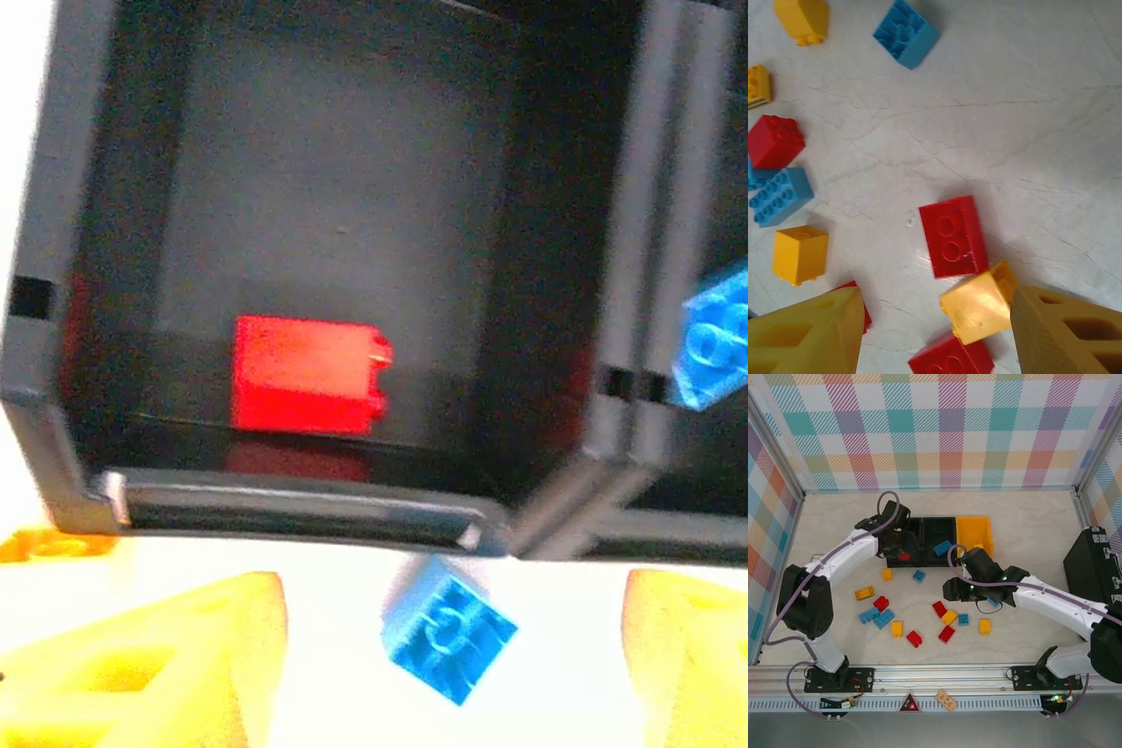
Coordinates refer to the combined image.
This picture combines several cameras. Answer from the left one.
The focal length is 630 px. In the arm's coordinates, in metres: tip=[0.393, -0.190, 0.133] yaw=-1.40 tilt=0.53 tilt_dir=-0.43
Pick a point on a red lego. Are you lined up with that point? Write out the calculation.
Red lego: pixel (310, 375)
Going straight down, the gripper lands at: (367, 503)
Gap right in the picture: about -0.011 m
Gap up in the picture: about 0.031 m
Picture right, in the arm's axes = (cos(yaw), sin(yaw)) = (cos(-1.40), sin(-1.40)) = (0.170, -0.985)
Picture up, in the arm's axes = (-sin(yaw), cos(yaw)) = (0.985, 0.170)
Move = gap right * picture right + gap up * picture up = -0.011 * (0.170, -0.985) + 0.031 * (0.985, 0.170) = (0.029, 0.016) m
Target = tip + move = (0.393, -0.190) + (0.029, 0.016) = (0.422, -0.174) m
Distance to move = sqrt(0.029^2 + 0.016^2) = 0.033 m
Lined up (within 0.02 m)? 0.033 >= 0.02, so no
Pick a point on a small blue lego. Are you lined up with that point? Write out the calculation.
Small blue lego: pixel (450, 629)
Going straight down, the gripper lands at: (367, 503)
Gap right in the picture: about 0.032 m
Gap up in the picture: about -0.051 m
Picture right, in the arm's axes = (cos(yaw), sin(yaw)) = (cos(-1.40), sin(-1.40)) = (0.170, -0.985)
Picture up, in the arm's axes = (-sin(yaw), cos(yaw)) = (0.985, 0.170)
Move = gap right * picture right + gap up * picture up = 0.032 * (0.170, -0.985) + (-0.051) * (0.985, 0.170) = (-0.045, -0.040) m
Target = tip + move = (0.393, -0.190) + (-0.045, -0.040) = (0.348, -0.230) m
Distance to move = sqrt((-0.045)^2 + (-0.040)^2) = 0.060 m
Lined up (within 0.02 m)? 0.060 >= 0.02, so no
